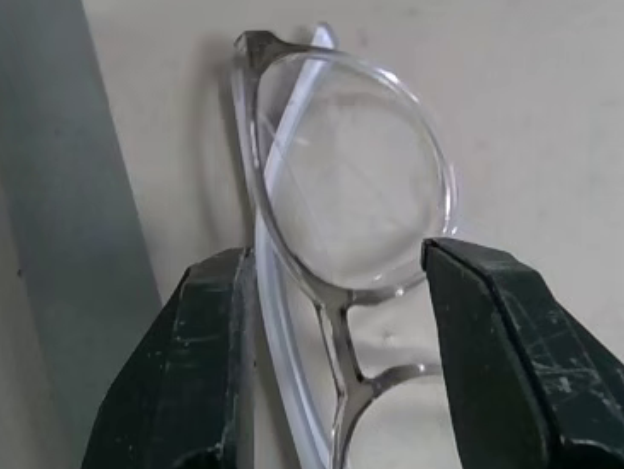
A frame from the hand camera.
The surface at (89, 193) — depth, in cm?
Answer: 13.0 centimetres
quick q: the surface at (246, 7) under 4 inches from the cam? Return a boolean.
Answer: false
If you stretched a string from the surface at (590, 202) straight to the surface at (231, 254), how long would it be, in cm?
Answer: 7.9 centimetres
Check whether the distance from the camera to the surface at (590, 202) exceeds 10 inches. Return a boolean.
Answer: false
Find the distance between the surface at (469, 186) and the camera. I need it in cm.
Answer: 14.3 centimetres
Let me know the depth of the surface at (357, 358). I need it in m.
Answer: 0.132 metres
